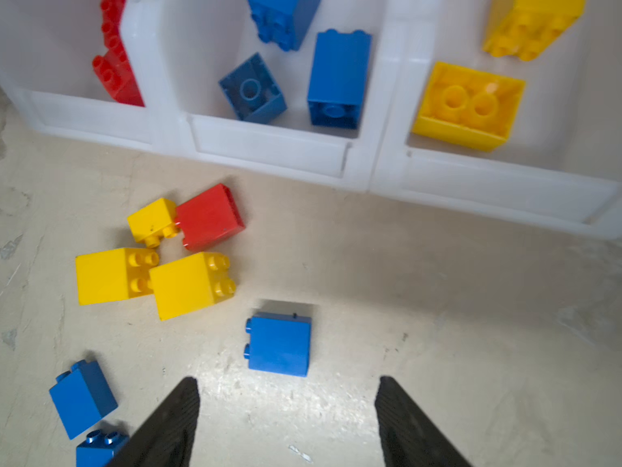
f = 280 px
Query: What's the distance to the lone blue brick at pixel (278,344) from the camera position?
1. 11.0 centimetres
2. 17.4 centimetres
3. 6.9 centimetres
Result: 2
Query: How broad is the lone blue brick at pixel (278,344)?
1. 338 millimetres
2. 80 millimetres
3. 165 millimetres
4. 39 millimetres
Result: 4
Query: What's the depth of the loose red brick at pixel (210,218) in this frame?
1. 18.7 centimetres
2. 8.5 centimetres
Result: 1
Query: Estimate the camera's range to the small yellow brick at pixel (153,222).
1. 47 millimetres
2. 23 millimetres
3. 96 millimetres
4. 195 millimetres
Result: 4
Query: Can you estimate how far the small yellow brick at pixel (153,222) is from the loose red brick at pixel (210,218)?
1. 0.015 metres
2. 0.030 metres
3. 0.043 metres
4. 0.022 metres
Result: 3
